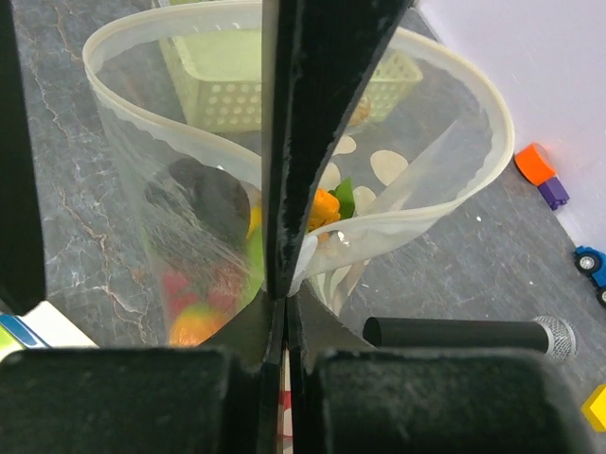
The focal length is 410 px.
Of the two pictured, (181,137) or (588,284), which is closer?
(181,137)

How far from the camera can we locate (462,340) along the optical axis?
1.251ft

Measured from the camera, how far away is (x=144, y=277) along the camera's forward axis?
0.34m

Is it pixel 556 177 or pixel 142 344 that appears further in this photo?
pixel 556 177

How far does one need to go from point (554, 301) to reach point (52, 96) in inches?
23.81

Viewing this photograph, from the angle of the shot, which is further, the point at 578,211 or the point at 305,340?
the point at 578,211

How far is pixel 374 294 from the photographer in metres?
0.41

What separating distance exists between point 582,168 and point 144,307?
60.2cm

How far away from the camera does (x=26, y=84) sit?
398 mm

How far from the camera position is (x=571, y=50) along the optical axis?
1.903 ft

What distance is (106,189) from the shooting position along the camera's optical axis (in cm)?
36.9

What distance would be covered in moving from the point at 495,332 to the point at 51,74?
0.52m

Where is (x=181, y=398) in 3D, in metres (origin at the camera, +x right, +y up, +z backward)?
(-0.009, -0.013, -0.031)

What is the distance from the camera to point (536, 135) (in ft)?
2.10

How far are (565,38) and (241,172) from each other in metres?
0.64

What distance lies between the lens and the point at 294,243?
8.6 cm

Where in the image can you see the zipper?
[500, 163]

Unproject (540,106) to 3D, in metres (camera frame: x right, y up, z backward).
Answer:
(0.361, 0.184, -0.630)

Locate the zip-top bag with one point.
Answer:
(175,189)
